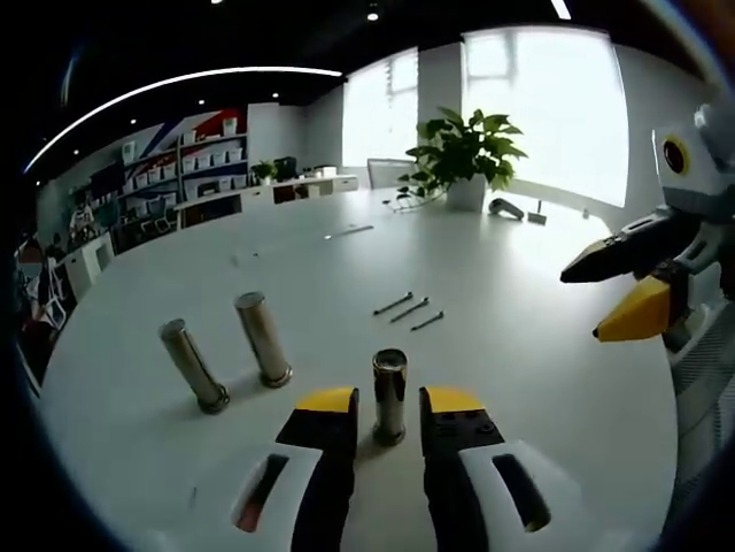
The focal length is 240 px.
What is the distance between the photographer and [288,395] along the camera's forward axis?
144 mm

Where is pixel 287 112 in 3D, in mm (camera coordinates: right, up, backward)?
(-2162, 3845, -4242)

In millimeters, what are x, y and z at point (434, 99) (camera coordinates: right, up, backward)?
(620, 2181, -2278)

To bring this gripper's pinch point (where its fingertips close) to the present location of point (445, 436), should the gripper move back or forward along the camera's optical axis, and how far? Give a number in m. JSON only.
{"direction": "back", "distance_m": 0.044}

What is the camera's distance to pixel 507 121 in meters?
0.572

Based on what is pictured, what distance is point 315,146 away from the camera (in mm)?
4638

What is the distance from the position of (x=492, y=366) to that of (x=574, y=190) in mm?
2478

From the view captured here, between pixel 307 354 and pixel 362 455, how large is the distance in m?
0.094

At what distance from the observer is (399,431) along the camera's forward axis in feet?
0.379

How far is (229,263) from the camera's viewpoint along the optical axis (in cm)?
34.5

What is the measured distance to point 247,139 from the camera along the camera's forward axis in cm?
380.2

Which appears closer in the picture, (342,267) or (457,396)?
(457,396)

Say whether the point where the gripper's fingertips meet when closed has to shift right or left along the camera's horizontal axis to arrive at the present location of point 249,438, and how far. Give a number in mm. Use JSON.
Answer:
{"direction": "left", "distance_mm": 84}

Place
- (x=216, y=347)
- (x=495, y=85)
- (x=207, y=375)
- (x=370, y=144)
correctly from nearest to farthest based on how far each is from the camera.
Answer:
(x=207, y=375) < (x=216, y=347) < (x=495, y=85) < (x=370, y=144)

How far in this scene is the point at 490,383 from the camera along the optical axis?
152 millimetres

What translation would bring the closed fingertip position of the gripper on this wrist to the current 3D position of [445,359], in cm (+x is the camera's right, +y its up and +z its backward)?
(4.4, -0.1, -6.2)

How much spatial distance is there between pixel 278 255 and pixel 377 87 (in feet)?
13.303

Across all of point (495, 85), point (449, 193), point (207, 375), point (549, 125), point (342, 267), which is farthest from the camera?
point (495, 85)

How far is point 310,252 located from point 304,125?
584.5cm

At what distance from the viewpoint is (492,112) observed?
1.963 metres

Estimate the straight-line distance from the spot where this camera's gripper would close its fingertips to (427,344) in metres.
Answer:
0.085

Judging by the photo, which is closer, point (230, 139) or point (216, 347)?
point (216, 347)

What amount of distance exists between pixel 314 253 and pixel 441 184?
517 millimetres

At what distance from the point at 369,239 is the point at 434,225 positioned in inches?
7.27

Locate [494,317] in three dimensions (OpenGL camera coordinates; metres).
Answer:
(0.111, -0.036, -0.224)

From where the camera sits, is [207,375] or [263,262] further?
[263,262]

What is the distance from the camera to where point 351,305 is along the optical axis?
0.808 ft
